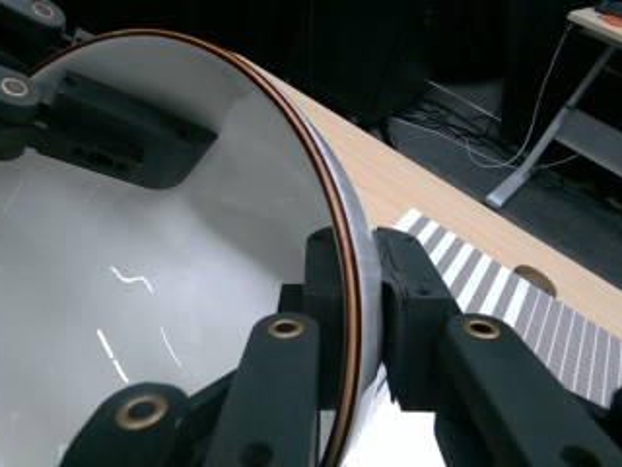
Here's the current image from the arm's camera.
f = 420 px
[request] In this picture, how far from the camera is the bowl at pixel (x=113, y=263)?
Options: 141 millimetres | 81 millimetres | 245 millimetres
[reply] 141 millimetres
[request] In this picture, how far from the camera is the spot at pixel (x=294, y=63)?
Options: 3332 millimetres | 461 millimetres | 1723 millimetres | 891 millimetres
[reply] 1723 millimetres
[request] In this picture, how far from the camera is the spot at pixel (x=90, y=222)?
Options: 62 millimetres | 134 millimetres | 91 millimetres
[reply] 134 millimetres
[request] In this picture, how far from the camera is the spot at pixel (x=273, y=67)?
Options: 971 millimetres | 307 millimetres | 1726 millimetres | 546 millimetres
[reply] 1726 millimetres
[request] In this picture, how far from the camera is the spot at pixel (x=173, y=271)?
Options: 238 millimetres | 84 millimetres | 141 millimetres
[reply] 141 millimetres
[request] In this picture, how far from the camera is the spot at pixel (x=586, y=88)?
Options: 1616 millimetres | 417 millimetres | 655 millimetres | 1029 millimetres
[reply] 1616 millimetres
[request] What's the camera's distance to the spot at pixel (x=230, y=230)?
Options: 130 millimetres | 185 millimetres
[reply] 130 millimetres
